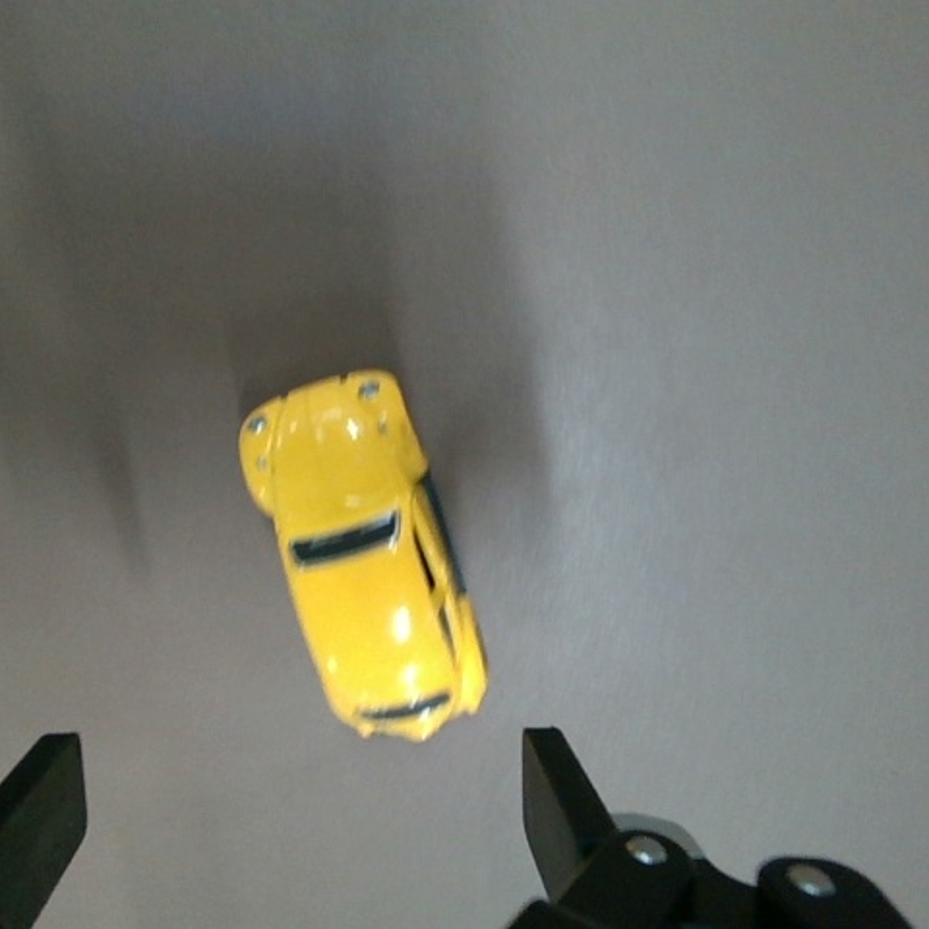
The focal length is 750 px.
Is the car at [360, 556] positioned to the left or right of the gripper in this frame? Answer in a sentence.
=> To center on the car at [360, 556], the arm must translate right.
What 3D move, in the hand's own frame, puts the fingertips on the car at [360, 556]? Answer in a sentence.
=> Using the gripper's own axes, the move from the fingertips to the car at [360, 556] is 0.5 inches right, 1.4 inches up and 1.0 inches forward.
